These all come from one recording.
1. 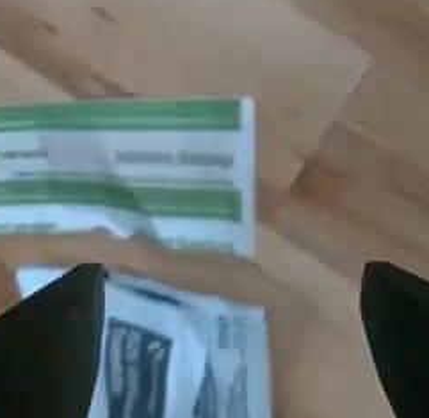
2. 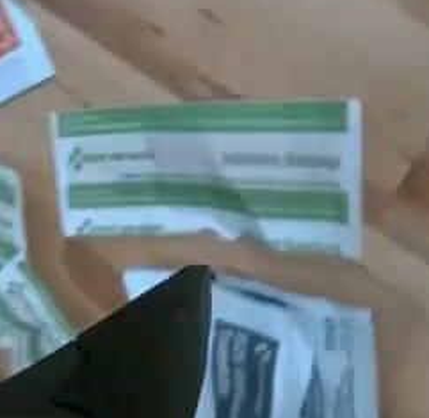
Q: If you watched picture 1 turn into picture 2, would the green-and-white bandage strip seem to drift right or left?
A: right
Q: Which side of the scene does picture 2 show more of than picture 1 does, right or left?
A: left
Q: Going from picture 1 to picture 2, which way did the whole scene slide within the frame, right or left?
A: right
